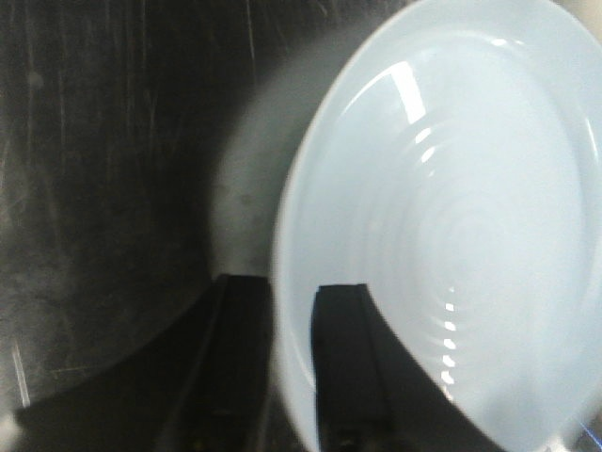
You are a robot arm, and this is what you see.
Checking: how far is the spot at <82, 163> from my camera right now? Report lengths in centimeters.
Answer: roughly 12.8 cm
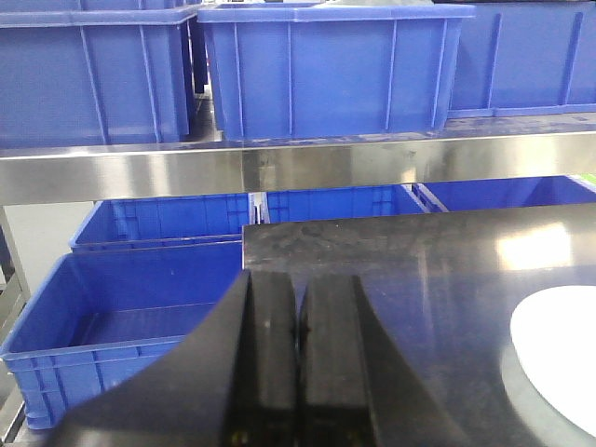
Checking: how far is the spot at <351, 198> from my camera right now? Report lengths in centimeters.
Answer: roughly 127.6 cm
